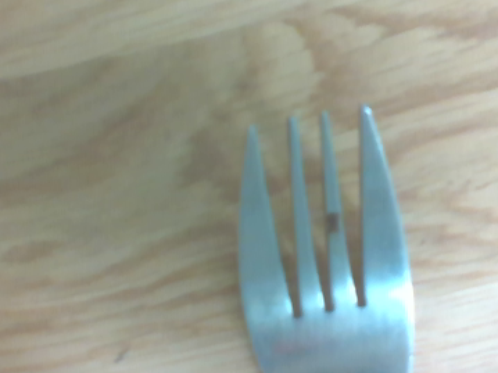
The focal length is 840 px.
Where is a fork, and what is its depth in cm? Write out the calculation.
Position in the image: (336, 361)
Endpoints: (249, 328), (412, 305)
Size in the image = √((412 - 249)² + (328 - 305)²) = 165 px
True size ≈ 2.8 cm
Distance from the camera = focal length · true size / size in the image = 840 · 2.8 / 165 = 14.3 cm
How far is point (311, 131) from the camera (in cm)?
14.3
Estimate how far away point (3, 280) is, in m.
0.144
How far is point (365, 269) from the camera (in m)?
0.141
